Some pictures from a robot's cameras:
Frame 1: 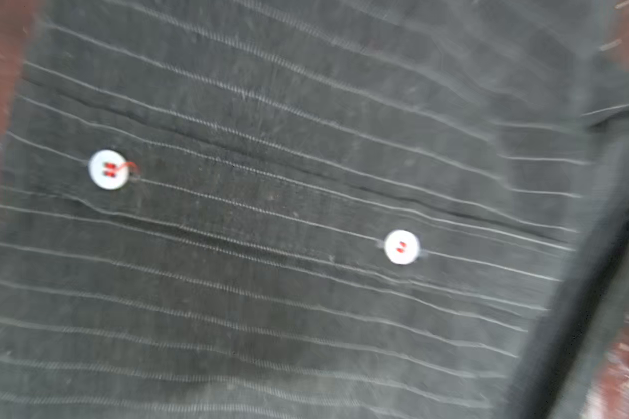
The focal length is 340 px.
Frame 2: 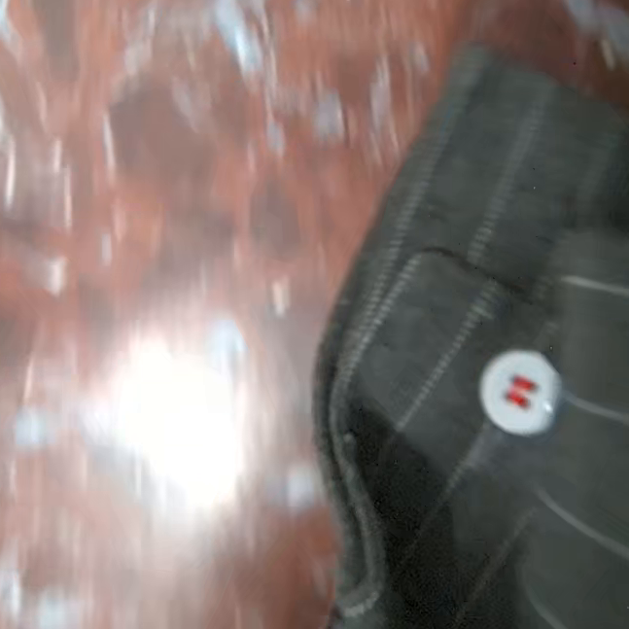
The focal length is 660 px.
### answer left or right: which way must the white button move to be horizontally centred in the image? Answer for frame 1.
right

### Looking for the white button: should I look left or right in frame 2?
right

